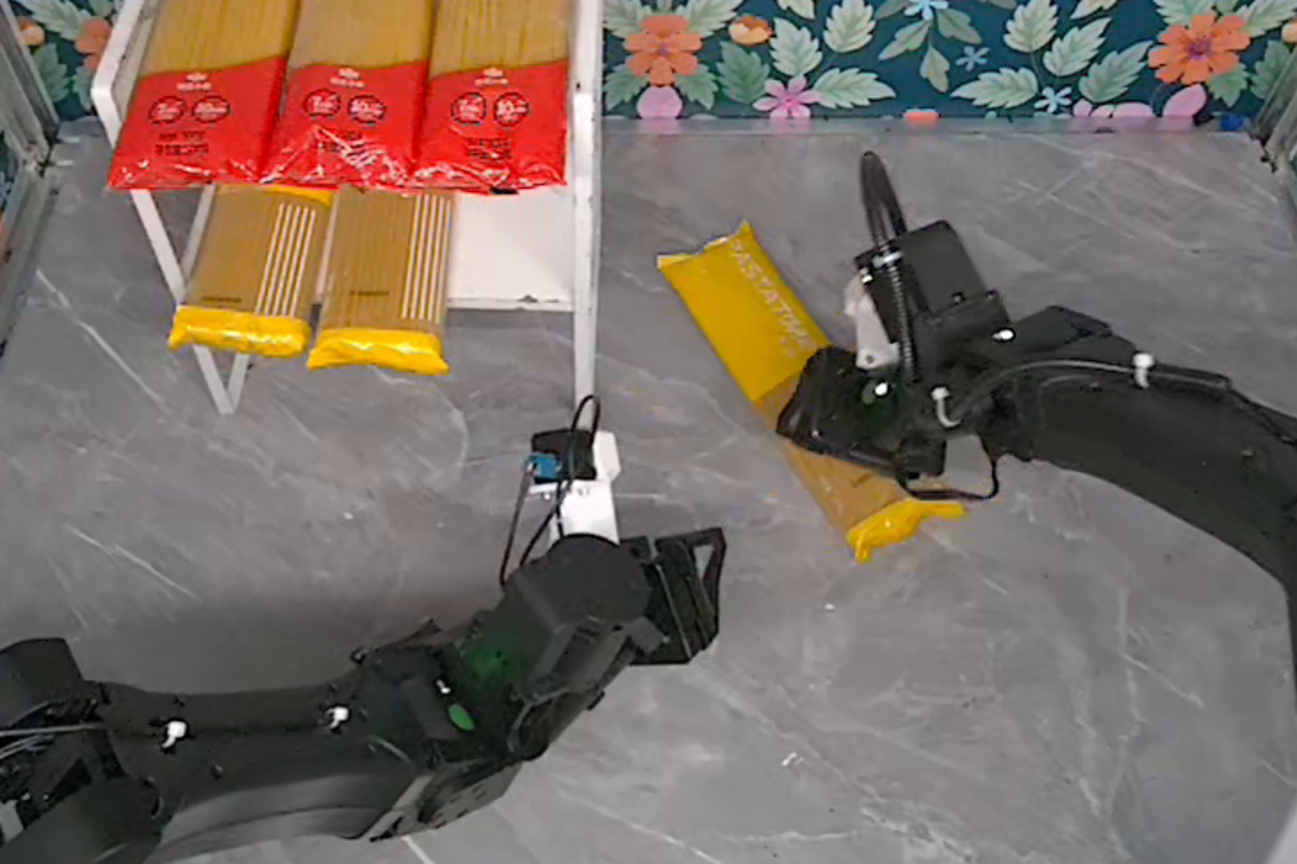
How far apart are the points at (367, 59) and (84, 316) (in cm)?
47.2
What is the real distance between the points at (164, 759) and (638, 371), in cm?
61.8
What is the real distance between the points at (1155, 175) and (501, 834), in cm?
81.2
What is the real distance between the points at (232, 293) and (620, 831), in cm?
43.7
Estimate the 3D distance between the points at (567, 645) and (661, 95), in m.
0.689
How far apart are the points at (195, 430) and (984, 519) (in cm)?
61.4
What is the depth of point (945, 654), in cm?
91.7
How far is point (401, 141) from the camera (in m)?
0.739
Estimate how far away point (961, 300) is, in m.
0.760
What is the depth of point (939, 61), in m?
1.210
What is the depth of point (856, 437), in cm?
85.1
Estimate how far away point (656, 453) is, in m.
1.021
